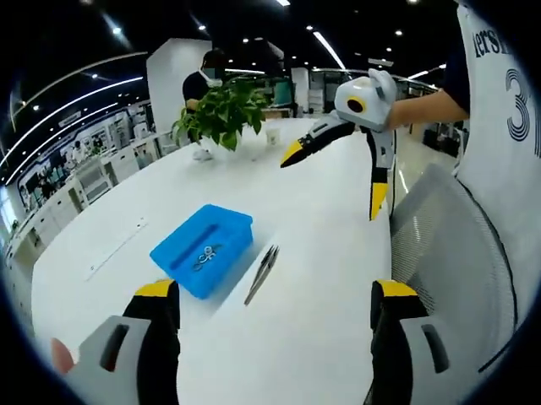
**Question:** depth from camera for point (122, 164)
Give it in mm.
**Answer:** Around 1776 mm.

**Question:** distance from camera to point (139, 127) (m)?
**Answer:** Approximately 2.419 m.

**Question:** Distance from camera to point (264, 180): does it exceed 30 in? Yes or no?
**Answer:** No.

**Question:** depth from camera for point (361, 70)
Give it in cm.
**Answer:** About 422.2 cm from the camera.

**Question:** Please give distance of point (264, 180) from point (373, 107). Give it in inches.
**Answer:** Looks like 16.0 in.

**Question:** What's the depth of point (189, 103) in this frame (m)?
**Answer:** Around 1.155 m.

